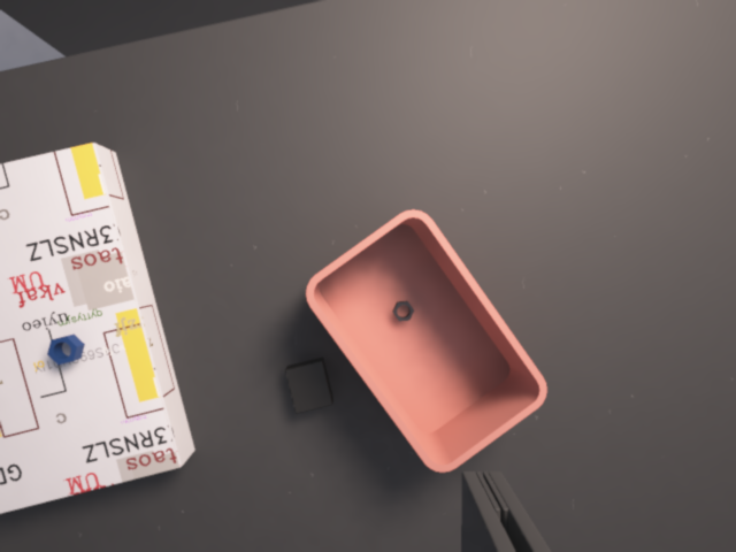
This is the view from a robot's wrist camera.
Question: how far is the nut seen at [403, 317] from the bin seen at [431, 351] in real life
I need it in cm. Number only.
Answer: 3.3

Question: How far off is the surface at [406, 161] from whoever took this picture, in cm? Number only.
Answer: 31.3

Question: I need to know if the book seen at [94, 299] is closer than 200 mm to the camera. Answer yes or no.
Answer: No

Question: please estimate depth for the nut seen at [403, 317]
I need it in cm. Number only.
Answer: 30.7

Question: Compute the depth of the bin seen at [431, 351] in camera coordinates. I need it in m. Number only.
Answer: 0.316

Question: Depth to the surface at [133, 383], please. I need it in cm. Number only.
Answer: 28.5

